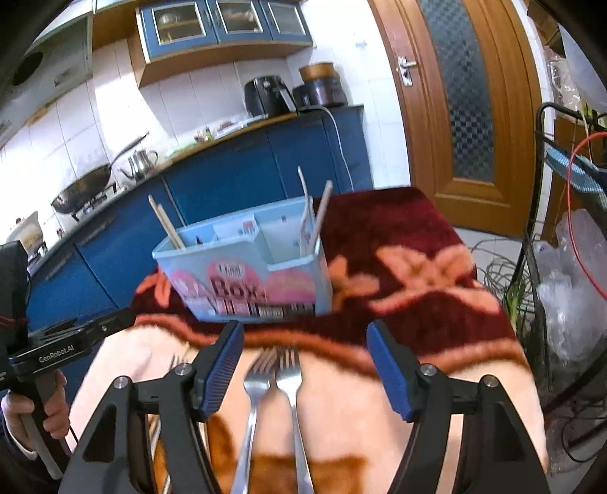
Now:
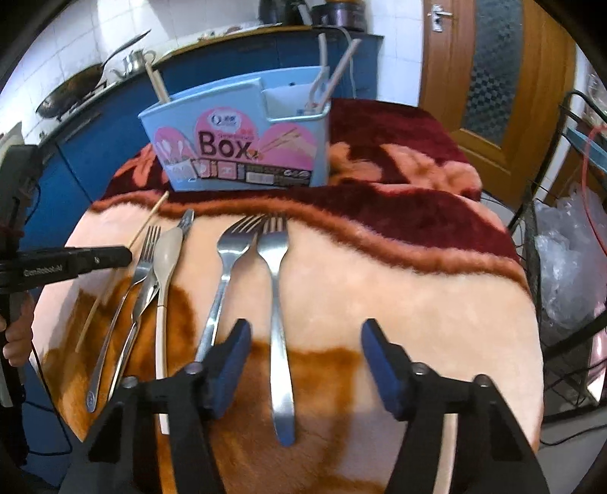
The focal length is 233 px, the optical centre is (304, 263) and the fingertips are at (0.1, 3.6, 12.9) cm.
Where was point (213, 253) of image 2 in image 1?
[241, 389]
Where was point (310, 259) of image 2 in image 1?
[321, 387]
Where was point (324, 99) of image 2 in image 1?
[315, 233]
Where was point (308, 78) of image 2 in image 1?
[297, 211]
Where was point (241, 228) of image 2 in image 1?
[261, 366]
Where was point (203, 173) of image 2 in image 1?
[220, 309]
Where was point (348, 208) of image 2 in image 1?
[350, 334]
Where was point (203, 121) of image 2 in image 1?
[212, 269]
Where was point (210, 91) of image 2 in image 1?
[213, 246]
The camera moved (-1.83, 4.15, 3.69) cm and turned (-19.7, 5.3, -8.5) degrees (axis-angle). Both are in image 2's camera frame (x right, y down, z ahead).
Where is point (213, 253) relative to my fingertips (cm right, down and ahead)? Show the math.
Match in image 1: (241, 389)
Lens distortion: too large to triangulate
Estimated depth ≈ 17.3 cm
Right of the camera ≈ -7.1 cm
Down from the camera ≈ -0.8 cm
Offset = (right, down, depth) − fingertips = (-7.1, -0.8, 17.3) − (0.1, 3.6, 12.9) = (-7.2, -4.4, 4.4) cm
Between the fingers? no
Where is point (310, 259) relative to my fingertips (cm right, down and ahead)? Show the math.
Match in image 1: (321, 387)
Lens distortion: too large to triangulate
Estimated depth ≈ 16.1 cm
Right of the camera = (x − centre x) × depth ÷ focal length = (310 − 304) × 16.1 ÷ 233 = 0.4 cm
Down from the camera = (y − centre y) × depth ÷ focal length = (259 − 263) × 16.1 ÷ 233 = -0.3 cm
Offset = (right, down, depth) − fingertips = (0.4, -0.3, 16.1) − (0.1, 3.6, 12.9) = (0.3, -3.9, 3.2) cm
Between the fingers? no
